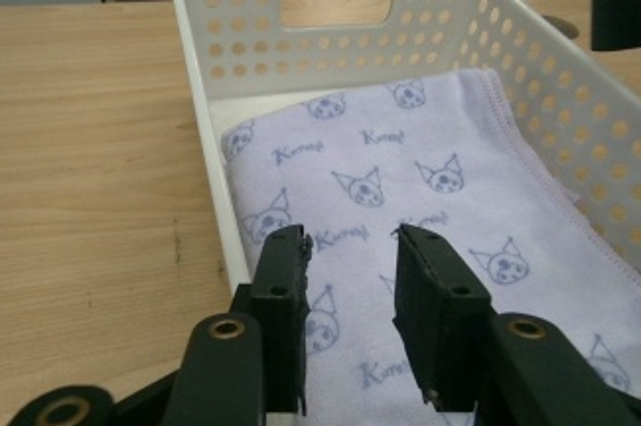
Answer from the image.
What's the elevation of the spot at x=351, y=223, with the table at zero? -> 3.7 cm
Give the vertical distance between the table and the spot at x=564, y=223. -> 2.7 cm
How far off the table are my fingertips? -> 9.6 cm
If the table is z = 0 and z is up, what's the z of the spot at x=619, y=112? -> 7.3 cm
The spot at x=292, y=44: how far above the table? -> 3.9 cm
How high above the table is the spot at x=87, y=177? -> 0.0 cm
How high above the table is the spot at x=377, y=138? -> 3.9 cm
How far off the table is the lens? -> 18.8 cm
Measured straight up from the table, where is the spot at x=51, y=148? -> 0.0 cm
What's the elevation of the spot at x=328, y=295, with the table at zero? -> 3.7 cm
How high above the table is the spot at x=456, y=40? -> 3.8 cm
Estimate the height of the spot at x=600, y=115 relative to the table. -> 6.6 cm
